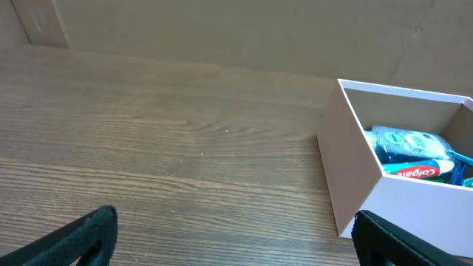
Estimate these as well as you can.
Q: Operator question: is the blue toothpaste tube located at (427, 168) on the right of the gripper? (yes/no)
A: yes
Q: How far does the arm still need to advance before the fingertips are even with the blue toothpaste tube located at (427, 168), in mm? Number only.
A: 176
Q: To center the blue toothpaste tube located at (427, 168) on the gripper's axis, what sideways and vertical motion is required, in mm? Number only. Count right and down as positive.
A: (235, 96)
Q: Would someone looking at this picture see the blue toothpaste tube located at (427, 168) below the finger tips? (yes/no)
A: no
